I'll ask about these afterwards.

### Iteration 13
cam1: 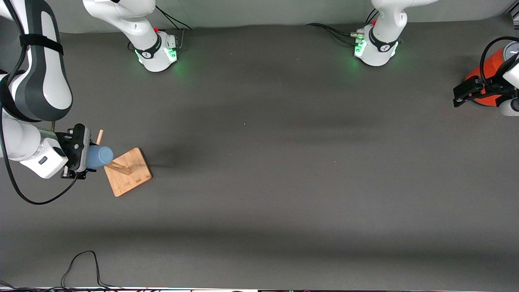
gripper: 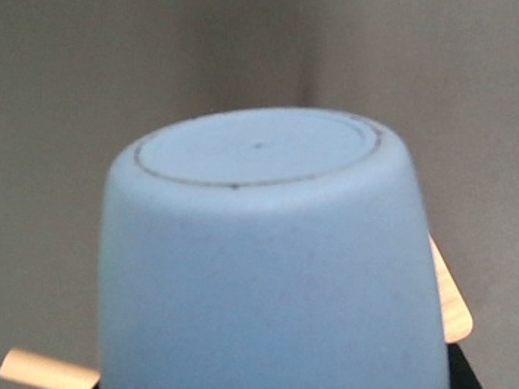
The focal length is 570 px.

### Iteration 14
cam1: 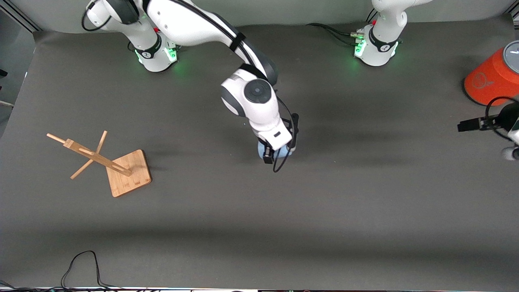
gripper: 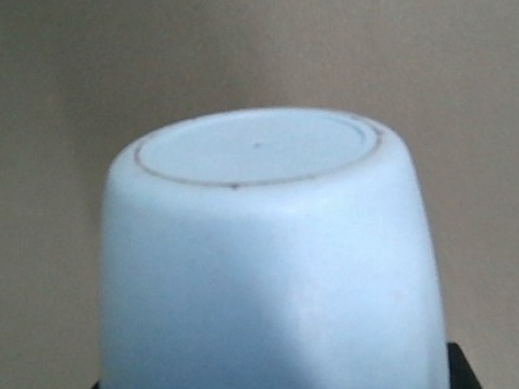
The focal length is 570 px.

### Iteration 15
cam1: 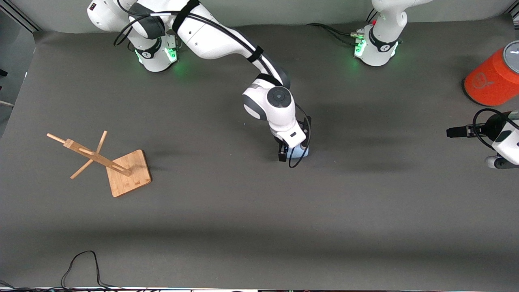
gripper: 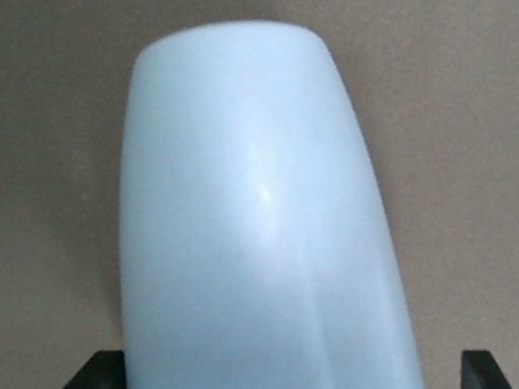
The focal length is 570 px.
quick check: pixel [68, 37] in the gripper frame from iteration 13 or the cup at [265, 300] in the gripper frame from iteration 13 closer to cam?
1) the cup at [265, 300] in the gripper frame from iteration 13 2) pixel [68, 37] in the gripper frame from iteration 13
1
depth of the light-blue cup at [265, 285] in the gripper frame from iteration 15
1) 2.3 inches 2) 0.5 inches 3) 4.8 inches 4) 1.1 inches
3
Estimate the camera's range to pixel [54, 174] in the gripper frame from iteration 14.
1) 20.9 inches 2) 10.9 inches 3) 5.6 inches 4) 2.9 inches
2
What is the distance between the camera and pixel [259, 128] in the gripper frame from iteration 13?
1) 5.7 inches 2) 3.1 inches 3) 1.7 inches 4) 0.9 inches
1
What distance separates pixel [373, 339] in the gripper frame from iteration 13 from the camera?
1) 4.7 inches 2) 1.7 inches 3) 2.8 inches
1
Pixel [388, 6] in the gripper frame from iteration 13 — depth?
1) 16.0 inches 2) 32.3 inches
1
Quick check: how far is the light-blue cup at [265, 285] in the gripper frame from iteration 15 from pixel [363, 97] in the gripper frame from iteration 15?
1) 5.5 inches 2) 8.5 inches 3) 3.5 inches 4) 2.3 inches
3
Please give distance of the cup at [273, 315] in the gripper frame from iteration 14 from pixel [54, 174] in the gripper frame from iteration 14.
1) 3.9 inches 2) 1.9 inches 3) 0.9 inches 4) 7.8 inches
4
